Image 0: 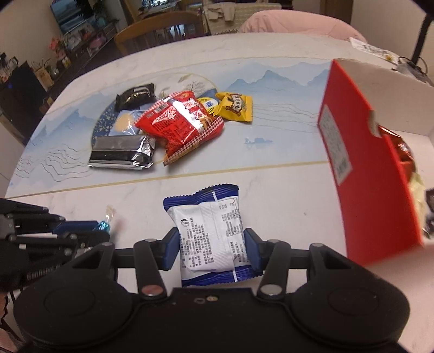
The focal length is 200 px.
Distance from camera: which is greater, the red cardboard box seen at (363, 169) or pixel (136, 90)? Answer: pixel (136, 90)
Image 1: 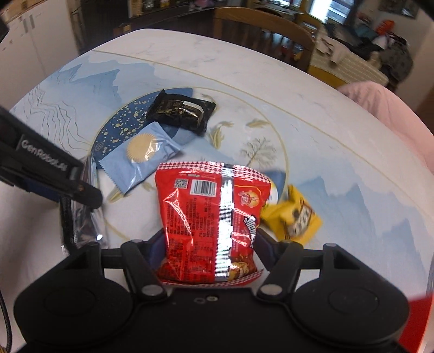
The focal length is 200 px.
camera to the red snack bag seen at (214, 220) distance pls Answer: roughly 13.5 centimetres
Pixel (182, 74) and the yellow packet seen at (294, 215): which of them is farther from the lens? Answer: pixel (182, 74)
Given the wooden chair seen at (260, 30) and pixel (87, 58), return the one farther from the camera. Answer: the wooden chair seen at (260, 30)
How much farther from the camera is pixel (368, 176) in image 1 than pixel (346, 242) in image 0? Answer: 7.1 centimetres
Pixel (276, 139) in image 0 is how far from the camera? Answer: roughly 25.6 centimetres
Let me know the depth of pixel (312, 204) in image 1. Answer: roughly 21.4 centimetres
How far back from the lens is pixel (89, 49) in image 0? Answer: roughly 236.2 centimetres
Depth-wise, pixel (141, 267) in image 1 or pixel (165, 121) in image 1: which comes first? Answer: pixel (141, 267) in image 1
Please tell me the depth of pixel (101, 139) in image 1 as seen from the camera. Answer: roughly 23.0 centimetres
